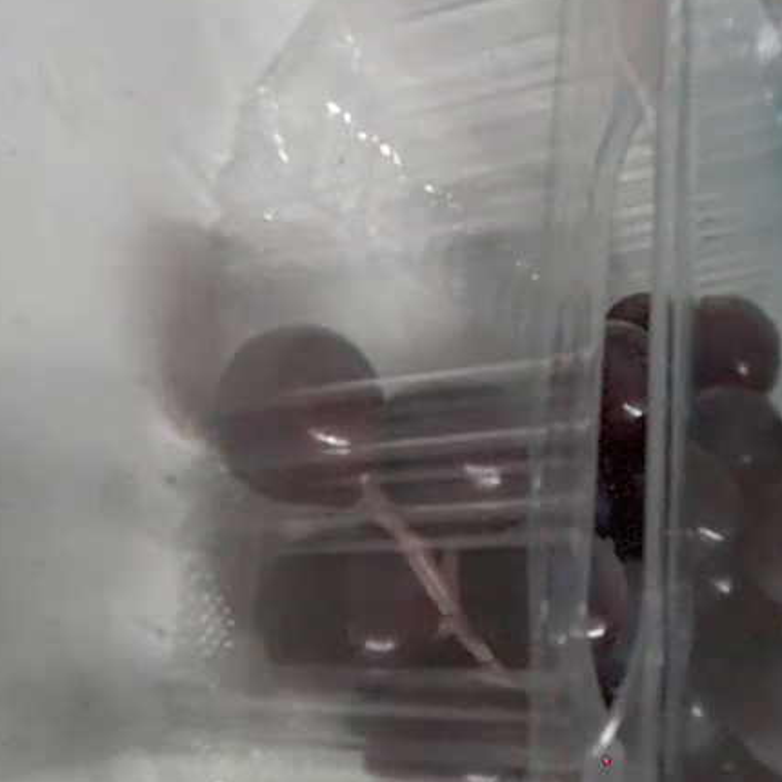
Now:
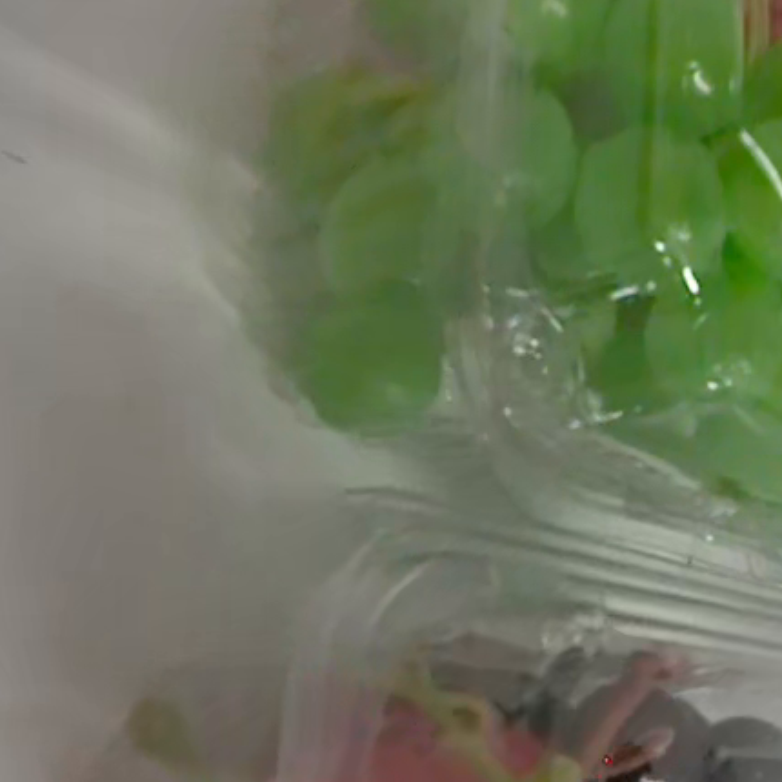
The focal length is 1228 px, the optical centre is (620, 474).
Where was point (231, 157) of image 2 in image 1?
out of view
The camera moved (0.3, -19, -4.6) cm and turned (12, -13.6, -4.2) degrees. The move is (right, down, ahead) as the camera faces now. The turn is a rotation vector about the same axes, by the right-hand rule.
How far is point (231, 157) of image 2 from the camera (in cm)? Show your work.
Same point in image 1: out of view, so can't triangulate
Depth by eye ≈ 16.6 cm
